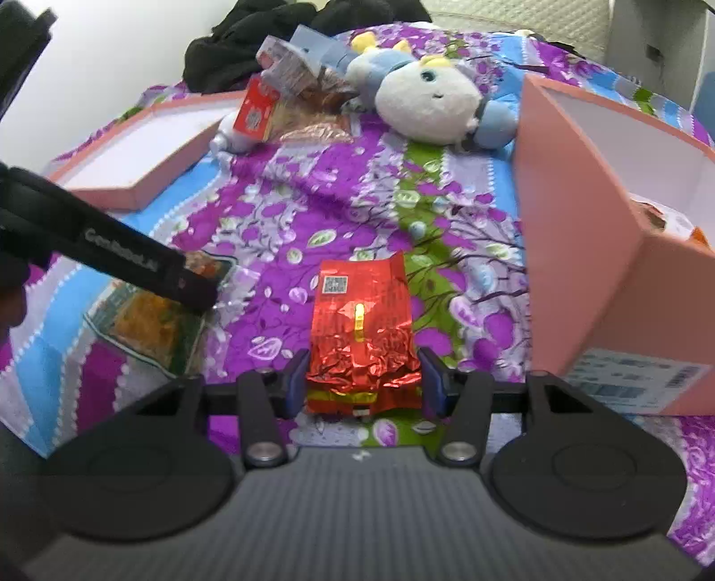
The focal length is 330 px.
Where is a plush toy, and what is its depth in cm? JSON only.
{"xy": [423, 97], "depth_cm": 33.6}
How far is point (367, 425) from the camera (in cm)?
14.7
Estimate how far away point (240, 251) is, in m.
0.257
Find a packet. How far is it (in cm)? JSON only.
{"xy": [363, 370], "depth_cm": 13.9}
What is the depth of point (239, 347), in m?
0.191
